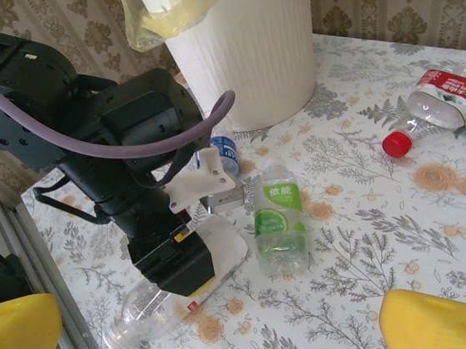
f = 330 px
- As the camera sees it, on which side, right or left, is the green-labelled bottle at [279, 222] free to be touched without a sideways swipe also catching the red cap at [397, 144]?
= left
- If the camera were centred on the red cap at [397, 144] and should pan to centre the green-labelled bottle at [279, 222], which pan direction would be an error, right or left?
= right
